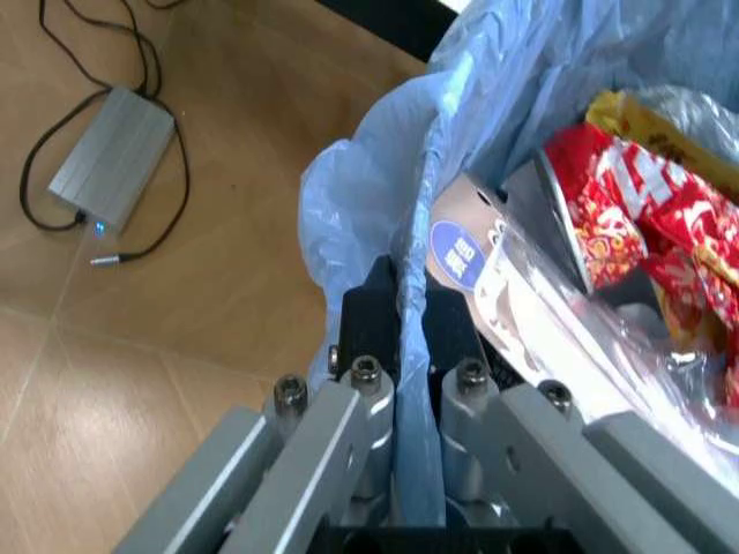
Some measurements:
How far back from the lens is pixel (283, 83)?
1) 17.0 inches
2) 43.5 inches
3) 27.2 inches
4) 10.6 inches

2

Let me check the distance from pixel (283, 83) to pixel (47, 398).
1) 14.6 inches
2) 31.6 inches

2

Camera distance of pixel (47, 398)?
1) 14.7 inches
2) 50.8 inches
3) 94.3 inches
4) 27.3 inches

4

